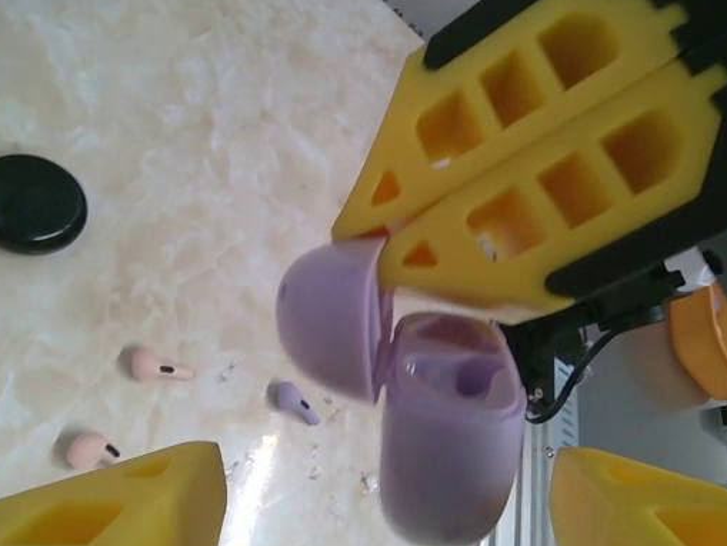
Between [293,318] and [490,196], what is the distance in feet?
0.124

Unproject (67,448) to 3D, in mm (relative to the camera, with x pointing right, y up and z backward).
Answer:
(-131, -77, -252)

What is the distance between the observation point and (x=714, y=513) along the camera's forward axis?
0.067 metres

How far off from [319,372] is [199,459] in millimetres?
24

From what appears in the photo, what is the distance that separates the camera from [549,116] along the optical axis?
8.7 centimetres

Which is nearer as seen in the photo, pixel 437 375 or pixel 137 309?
pixel 437 375

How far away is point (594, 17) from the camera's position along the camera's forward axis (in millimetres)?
84

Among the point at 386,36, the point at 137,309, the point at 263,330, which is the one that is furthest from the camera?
the point at 386,36

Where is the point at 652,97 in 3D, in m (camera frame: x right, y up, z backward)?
(0.043, 0.026, -0.081)

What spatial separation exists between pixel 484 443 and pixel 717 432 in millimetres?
857

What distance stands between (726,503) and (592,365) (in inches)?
22.14

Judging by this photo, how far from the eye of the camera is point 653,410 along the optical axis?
649 mm

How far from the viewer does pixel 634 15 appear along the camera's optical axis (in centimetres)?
8.2

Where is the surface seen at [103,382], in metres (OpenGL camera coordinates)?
(-0.124, -0.052, -0.272)

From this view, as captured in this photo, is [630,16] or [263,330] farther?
[263,330]

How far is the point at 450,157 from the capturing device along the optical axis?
0.109 m

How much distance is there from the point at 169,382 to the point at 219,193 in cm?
12.3

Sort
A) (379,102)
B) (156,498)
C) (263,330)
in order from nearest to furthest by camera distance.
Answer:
(156,498), (263,330), (379,102)

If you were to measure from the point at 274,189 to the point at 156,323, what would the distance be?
130mm

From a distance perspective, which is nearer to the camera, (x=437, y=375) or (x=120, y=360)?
(x=437, y=375)

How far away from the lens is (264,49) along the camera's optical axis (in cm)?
43.1

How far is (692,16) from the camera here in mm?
80

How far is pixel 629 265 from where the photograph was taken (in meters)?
0.083
